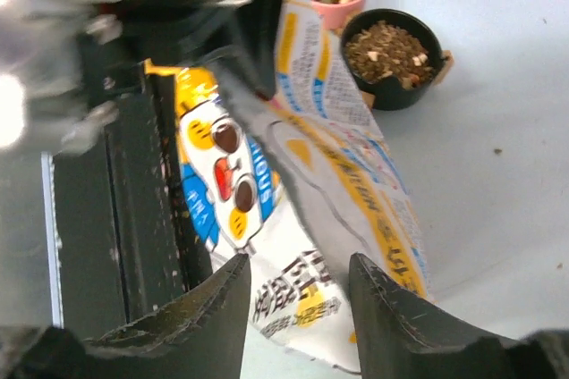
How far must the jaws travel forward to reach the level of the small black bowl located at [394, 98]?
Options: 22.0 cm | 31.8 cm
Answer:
31.8 cm
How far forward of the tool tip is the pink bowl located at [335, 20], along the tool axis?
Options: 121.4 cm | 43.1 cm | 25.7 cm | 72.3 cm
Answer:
43.1 cm
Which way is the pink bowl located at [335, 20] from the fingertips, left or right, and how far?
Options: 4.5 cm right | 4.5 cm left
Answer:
4.5 cm right
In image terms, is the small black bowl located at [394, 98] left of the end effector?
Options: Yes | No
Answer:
No
